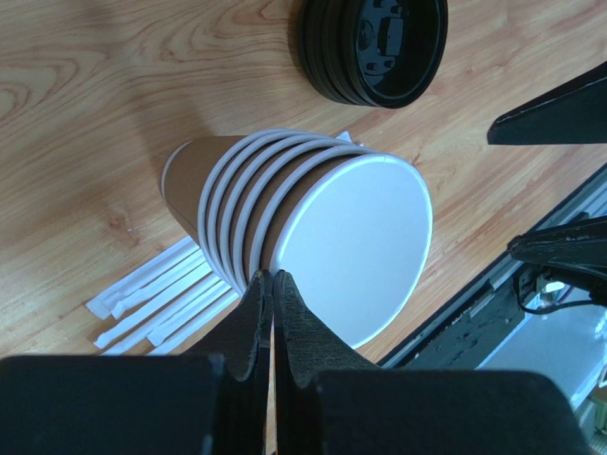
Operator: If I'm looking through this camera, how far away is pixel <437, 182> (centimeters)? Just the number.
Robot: 45
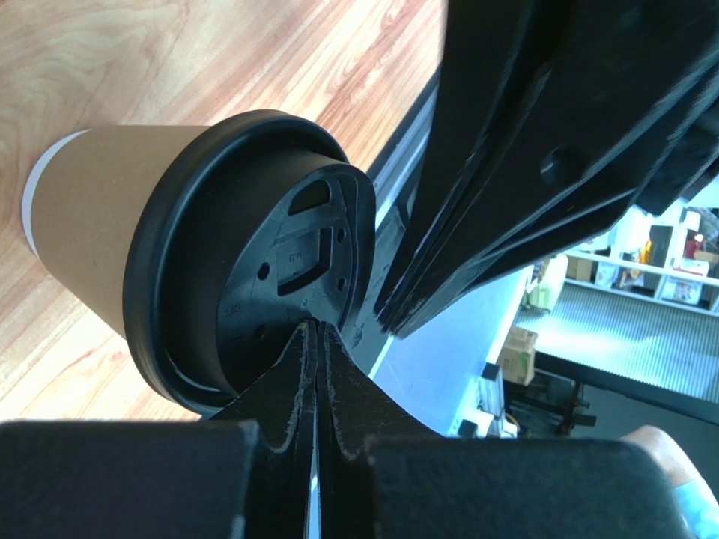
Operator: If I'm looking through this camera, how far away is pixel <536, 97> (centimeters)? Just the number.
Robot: 10
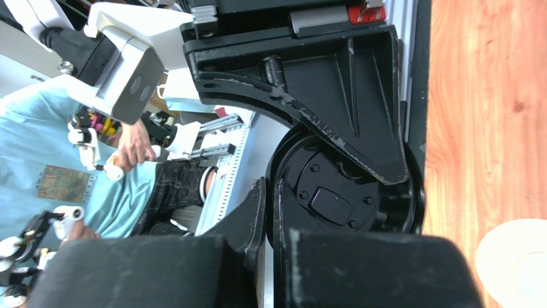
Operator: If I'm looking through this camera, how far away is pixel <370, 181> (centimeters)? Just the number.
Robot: 15
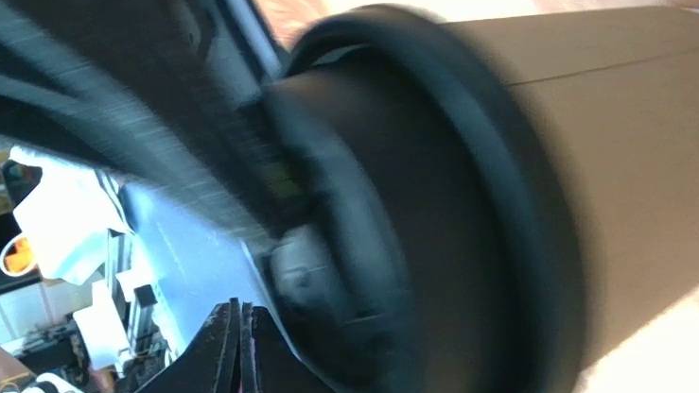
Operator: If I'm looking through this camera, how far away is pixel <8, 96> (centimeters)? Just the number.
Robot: 12
